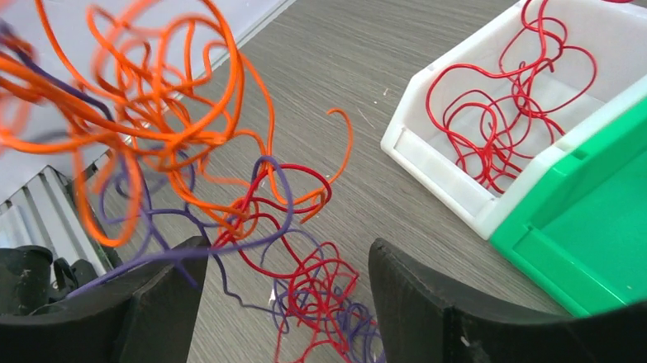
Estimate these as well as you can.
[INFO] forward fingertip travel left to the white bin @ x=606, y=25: 18.1 cm
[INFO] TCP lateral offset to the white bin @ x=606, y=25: right: 23.2 cm
